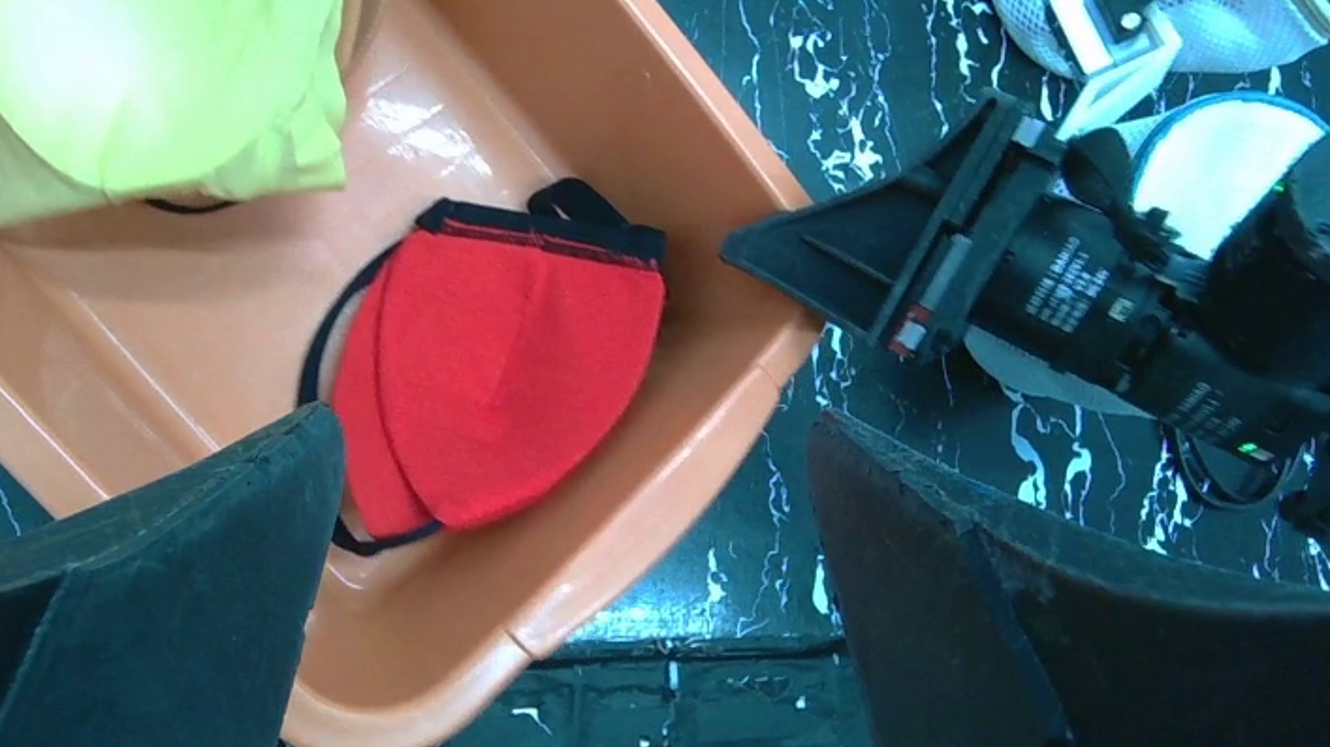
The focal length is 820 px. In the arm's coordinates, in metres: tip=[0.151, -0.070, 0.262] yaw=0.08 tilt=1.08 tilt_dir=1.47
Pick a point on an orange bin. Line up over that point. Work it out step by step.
Orange bin: pixel (104, 330)
Going straight down, the gripper lands at: (422, 451)
Gap right in the picture ≈ -0.131 m
Gap up in the picture ≈ 0.049 m
Picture right, in the arm's axes = (cos(yaw), sin(yaw)) = (cos(0.08), sin(0.08)) = (0.997, 0.080)
Picture up, in the arm's axes = (-sin(yaw), cos(yaw)) = (-0.080, 0.997)
Move = gap right × picture right + gap up × picture up = -0.131 × (0.997, 0.080) + 0.049 × (-0.080, 0.997) = (-0.135, 0.038) m
New position = tip + move = (0.151, -0.070) + (-0.135, 0.038) = (0.016, -0.032) m
Length of the move = √((-0.135)² + 0.038²) = 0.140 m
Lined up already (within 0.02 m)? 0.140 ≥ 0.02, so no
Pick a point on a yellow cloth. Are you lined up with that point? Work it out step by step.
Yellow cloth: pixel (110, 15)
Going straight down, the gripper lands at: (422, 451)
Gap right in the picture ≈ -0.122 m
Gap up in the picture ≈ 0.150 m
Picture right, in the arm's axes = (cos(yaw), sin(yaw)) = (cos(0.08), sin(0.08)) = (0.997, 0.080)
Picture up, in the arm's axes = (-sin(yaw), cos(yaw)) = (-0.080, 0.997)
Move = gap right × picture right + gap up × picture up = -0.122 × (0.997, 0.080) + 0.150 × (-0.080, 0.997) = (-0.134, 0.140) m
New position = tip + move = (0.151, -0.070) + (-0.134, 0.140) = (0.017, 0.070) m
Length of the move = √((-0.134)² + 0.140²) = 0.194 m
Lined up (within 0.02 m)? 0.194 ≥ 0.02, so no
